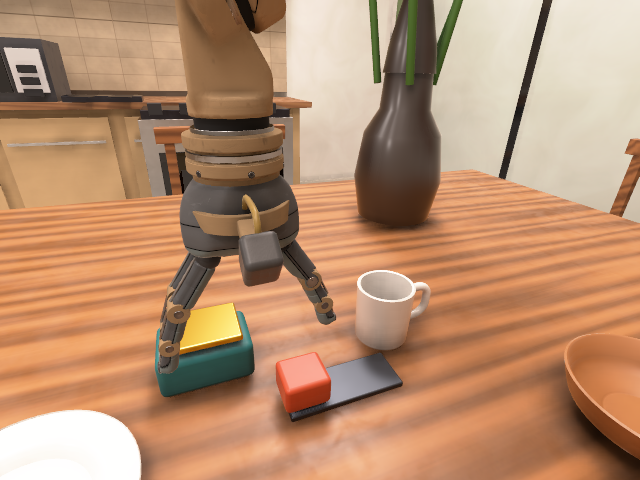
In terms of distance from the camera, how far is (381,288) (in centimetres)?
46.8

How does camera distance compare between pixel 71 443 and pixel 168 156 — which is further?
pixel 168 156

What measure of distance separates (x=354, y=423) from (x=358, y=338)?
0.391ft

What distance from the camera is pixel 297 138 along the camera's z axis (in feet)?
8.712

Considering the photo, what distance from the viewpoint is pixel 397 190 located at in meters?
0.726

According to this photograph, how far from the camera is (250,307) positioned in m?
0.508

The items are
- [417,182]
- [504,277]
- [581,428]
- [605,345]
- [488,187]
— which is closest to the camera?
[581,428]

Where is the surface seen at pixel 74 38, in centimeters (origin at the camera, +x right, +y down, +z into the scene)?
(-165.9, -136.2, 232.3)

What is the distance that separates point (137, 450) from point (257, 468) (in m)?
0.103

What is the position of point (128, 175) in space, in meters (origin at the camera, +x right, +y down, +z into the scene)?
(-1.300, -0.438, 2.334)

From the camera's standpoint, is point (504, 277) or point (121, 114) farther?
point (121, 114)

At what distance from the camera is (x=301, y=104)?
98.11 inches

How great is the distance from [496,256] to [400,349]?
35.6 centimetres

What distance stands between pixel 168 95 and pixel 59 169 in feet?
3.235

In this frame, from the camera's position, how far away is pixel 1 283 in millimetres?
549

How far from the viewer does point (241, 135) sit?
0.618 ft

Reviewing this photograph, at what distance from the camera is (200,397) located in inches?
14.38

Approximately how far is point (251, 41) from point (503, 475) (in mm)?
385

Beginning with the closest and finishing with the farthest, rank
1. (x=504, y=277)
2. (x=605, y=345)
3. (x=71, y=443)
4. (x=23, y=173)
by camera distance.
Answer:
(x=71, y=443) < (x=605, y=345) < (x=504, y=277) < (x=23, y=173)

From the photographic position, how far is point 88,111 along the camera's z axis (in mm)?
2110

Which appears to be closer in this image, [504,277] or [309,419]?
[309,419]

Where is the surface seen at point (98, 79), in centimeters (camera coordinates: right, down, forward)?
(-158.5, -114.8, 246.0)
